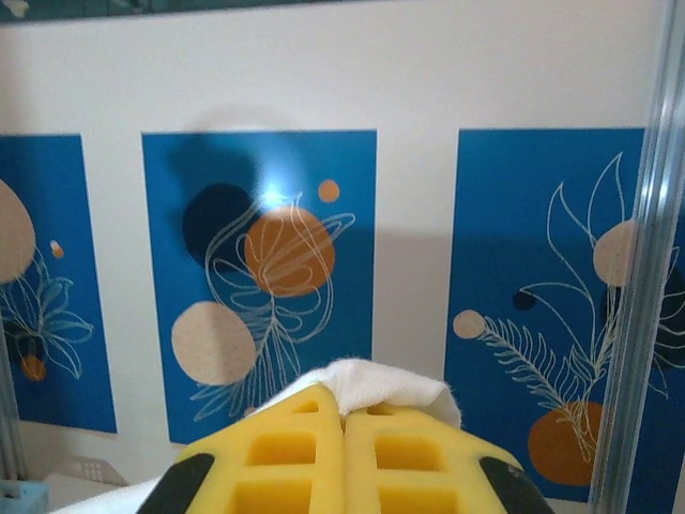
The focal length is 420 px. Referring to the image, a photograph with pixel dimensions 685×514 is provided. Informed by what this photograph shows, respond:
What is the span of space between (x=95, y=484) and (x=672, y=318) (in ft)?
3.675

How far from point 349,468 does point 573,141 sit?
2.174 feet

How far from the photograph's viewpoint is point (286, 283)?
0.733m

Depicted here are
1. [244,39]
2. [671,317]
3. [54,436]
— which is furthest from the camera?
[54,436]

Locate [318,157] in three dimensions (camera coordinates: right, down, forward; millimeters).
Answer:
(-35, -160, 678)

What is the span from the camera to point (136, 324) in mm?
815

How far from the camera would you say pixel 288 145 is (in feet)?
2.241

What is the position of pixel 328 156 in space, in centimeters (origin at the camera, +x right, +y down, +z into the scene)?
(-2.0, -16.0, 67.4)

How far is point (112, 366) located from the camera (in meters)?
0.848

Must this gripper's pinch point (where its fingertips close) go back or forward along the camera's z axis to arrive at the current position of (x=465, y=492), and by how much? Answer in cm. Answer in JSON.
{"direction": "back", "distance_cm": 3.7}

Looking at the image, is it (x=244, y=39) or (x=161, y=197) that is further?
(x=161, y=197)

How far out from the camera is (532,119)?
1.984 ft

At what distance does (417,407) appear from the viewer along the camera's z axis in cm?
8.6

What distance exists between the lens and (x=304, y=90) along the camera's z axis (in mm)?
661

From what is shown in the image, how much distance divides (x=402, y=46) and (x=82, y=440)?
1.008 meters

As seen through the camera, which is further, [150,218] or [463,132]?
[150,218]

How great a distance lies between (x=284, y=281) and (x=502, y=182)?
0.388 metres

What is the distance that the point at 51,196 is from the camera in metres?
0.792

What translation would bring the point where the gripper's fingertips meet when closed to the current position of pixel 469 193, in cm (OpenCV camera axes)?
(19.6, -13.1, 54.9)

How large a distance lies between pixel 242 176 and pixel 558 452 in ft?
2.310

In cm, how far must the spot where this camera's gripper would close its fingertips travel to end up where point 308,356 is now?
67.7

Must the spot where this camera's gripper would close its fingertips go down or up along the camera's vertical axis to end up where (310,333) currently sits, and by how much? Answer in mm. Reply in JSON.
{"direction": "down", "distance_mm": 101}

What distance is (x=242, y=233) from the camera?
0.731 m

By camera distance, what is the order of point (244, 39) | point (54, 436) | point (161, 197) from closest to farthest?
point (244, 39) < point (161, 197) < point (54, 436)

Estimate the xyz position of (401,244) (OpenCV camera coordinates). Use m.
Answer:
(0.099, -0.020, 0.680)

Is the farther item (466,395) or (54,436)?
(54,436)

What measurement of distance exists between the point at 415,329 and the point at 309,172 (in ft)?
1.025
